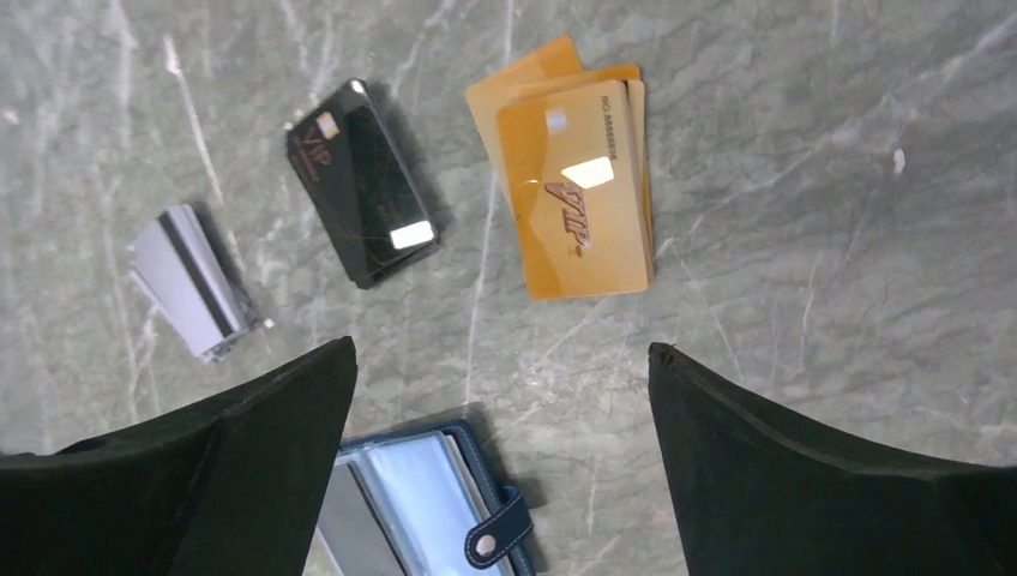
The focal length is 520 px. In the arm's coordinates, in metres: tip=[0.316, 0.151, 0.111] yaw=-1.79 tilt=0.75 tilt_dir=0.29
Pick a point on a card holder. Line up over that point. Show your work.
Card holder: pixel (492, 543)
Spot straight below the gripper: (589, 286)
Offset right in the picture ≈ -0.036 m
Offset up in the picture ≈ -0.126 m
Picture right, in the arm's axes = (cos(yaw), sin(yaw)) = (cos(-1.79), sin(-1.79)) = (-0.217, -0.976)
Picture up, in the arm's axes = (-sin(yaw), cos(yaw)) = (0.976, -0.217)
Move = offset right × picture right + offset up × picture up = -0.036 × (-0.217, -0.976) + (-0.126) × (0.976, -0.217) = (-0.115, 0.062) m
Goal = tip + move = (0.316, 0.151) + (-0.115, 0.062) = (0.201, 0.213) m
Length of the move = √((-0.115)² + 0.062²) = 0.131 m
Already lined up (within 0.02 m)? 0.131 ≥ 0.02, so no
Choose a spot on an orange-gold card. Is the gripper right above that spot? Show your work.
Orange-gold card: pixel (573, 165)
Spot straight below the gripper: (589, 286)
Offset right in the picture ≈ -0.007 m
Offset up in the picture ≈ 0.052 m
Picture right, in the arm's axes = (cos(yaw), sin(yaw)) = (cos(-1.79), sin(-1.79)) = (-0.217, -0.976)
Picture up, in the arm's axes = (-sin(yaw), cos(yaw)) = (0.976, -0.217)
Move = offset right × picture right + offset up × picture up = -0.007 × (-0.217, -0.976) + 0.052 × (0.976, -0.217) = (0.052, -0.004) m
Goal = tip + move = (0.316, 0.151) + (0.052, -0.004) = (0.368, 0.147) m
Length of the move = √(0.052² + (-0.004)²) = 0.052 m
Lined up (within 0.02 m)? 0.052 ≥ 0.02, so no
